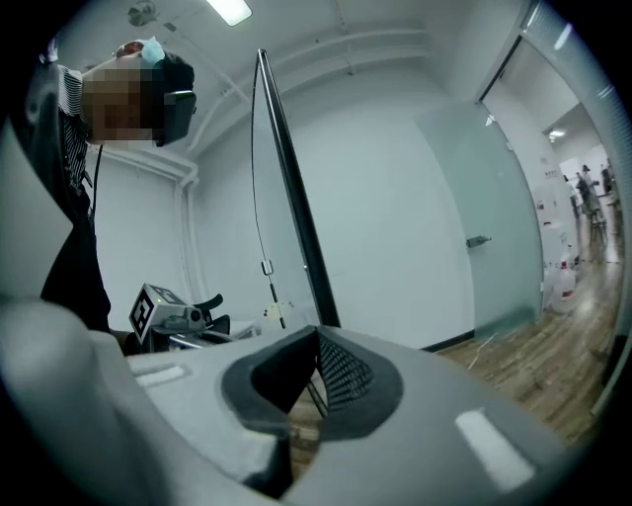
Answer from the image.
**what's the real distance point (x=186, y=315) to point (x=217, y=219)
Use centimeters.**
212.1 cm.

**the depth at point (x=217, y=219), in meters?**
1.829 m.

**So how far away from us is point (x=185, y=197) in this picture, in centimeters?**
171.0 cm.

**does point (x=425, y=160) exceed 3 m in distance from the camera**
No.

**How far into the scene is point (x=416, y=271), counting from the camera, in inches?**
48.5 in.

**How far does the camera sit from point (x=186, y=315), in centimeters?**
16.0 cm.

